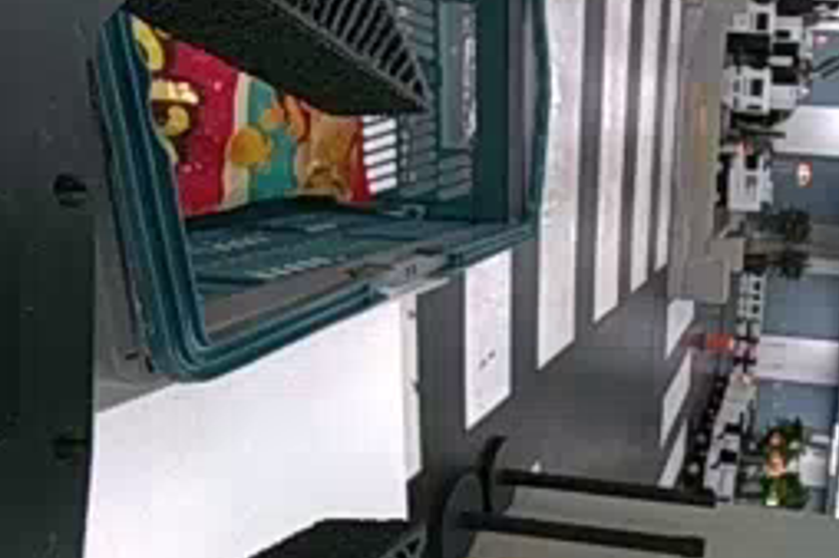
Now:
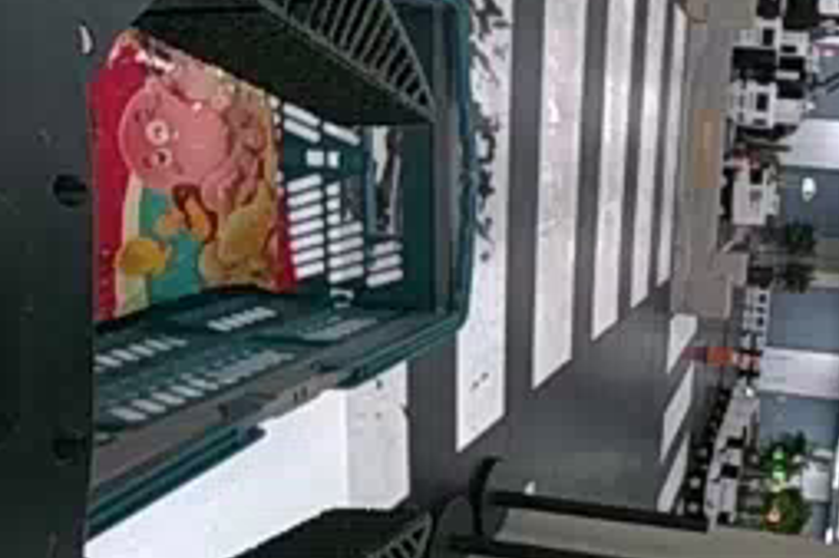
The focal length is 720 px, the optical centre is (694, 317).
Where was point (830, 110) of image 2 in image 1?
[823, 97]
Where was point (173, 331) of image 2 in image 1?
[267, 230]
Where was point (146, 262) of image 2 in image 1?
[251, 155]
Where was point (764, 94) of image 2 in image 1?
[759, 79]
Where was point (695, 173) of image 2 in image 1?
[691, 158]
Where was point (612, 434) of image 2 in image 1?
[614, 416]
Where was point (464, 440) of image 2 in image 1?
[472, 418]
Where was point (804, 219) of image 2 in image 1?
[798, 206]
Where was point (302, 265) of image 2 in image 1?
[376, 180]
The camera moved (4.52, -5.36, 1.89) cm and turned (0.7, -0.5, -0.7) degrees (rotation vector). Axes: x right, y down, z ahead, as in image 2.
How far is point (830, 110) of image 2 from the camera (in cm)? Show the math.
Same point in image 1: (823, 97)
Lens distortion: small
With the camera's turn undone = (823, 97) rotated by (-0.7, 0.5, 0.7) degrees = (832, 108)
Parallax in x = 832 - 830 = 2 px, too small to triangulate
Estimated depth ≈ 1275.3 cm
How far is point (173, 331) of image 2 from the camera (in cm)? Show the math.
Same point in image 1: (267, 230)
Lens distortion: small
With the camera's turn undone = (267, 230) rotated by (-0.7, 0.5, 0.7) degrees = (277, 234)
Parallax in x = 277 - 173 = 104 px
Pixels from centre = 277 - 694 = -417 px
Depth = (focal length × move right - pixels from centre × move ahead) / parallax = (720 × 4.52 - (-417) × 1.89) / 104 = (3254.4 - (-788.13)) / 104 = 4042.53 / 104 = 38.9 cm
